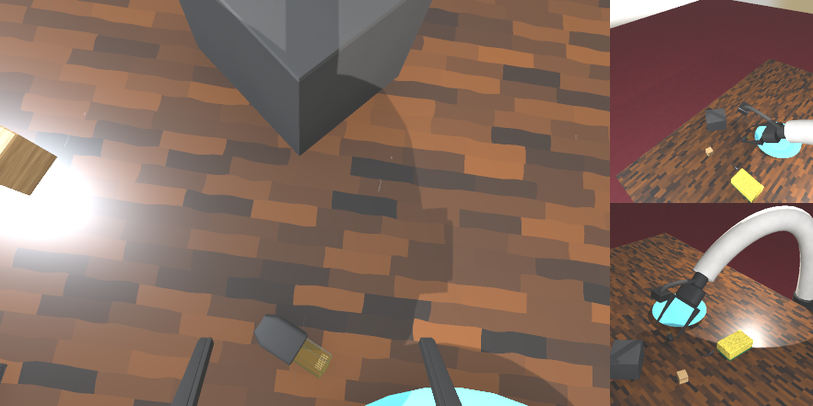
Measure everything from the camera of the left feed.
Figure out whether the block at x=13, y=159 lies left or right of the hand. left
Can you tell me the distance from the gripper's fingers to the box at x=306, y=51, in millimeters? approx. 111 mm
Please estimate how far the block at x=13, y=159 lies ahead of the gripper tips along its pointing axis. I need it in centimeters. approx. 6.3 cm
